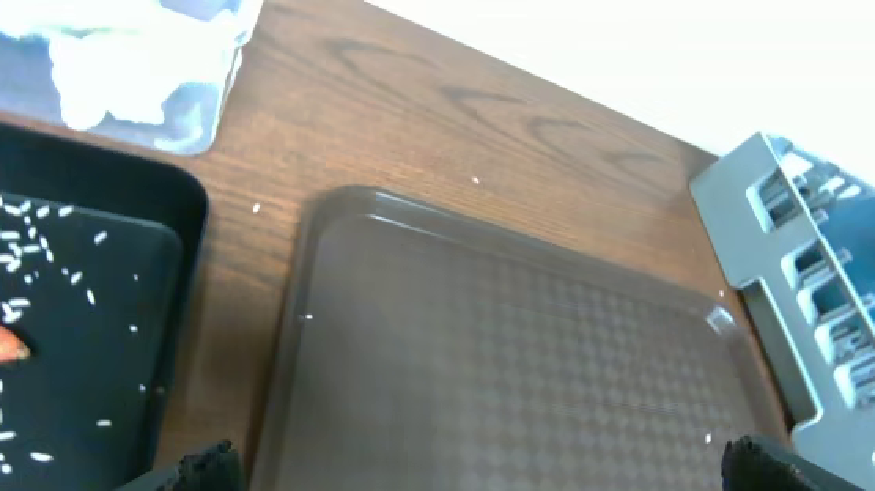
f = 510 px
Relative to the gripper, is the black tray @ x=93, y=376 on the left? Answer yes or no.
Yes

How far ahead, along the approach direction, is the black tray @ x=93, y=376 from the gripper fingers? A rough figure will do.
Approximately 11 centimeters.

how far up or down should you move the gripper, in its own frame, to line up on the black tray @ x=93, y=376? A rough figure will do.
Down: 6 centimeters.

